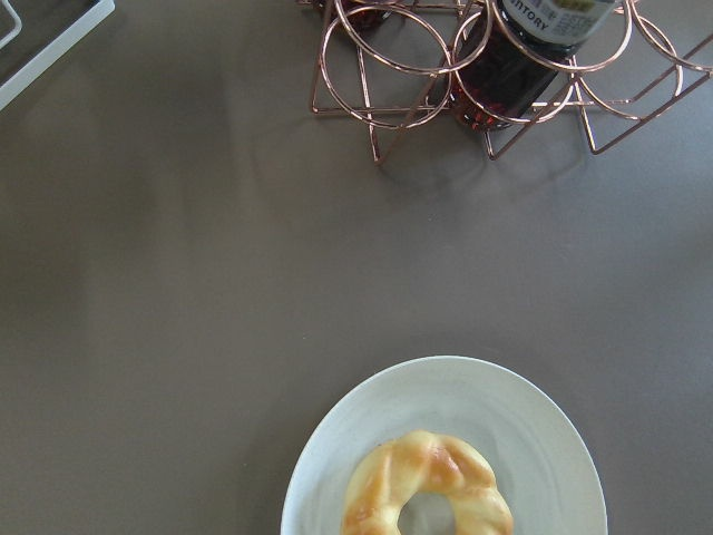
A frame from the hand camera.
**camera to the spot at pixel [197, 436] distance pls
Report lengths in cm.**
around 25.8 cm

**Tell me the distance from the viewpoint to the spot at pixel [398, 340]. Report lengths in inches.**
around 11.4 in

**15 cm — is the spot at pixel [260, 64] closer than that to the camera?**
no

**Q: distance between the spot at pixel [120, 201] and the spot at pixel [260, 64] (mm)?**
around 116 mm

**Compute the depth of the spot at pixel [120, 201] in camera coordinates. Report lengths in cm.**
around 27.9 cm

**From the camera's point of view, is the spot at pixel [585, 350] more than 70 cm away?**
no

